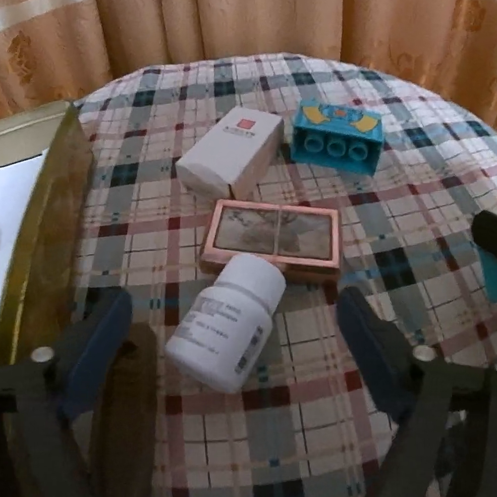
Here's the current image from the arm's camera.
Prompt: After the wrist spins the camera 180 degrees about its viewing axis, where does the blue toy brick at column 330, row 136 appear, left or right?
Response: Left

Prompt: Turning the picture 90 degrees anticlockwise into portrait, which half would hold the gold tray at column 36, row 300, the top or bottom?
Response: Bottom

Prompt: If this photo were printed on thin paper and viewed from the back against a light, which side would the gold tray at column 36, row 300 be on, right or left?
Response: Right

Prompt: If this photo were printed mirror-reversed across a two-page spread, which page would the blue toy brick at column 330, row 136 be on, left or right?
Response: Left

